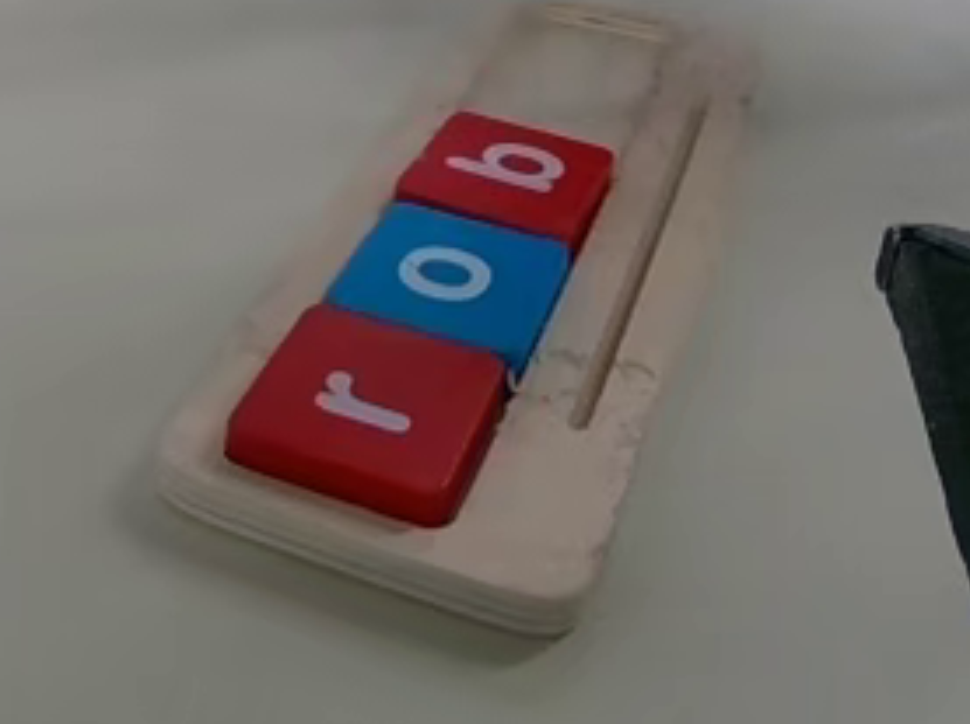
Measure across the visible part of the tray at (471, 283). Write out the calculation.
Real size: about 6.0 cm
Edge pixels: (316, 225), (676, 361)
Size in pixels = sqrt((676 - 316)^2 + (361 - 225)^2) = 385 px
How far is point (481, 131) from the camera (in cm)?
23.8
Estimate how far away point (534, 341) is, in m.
0.189
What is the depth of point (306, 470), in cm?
16.8
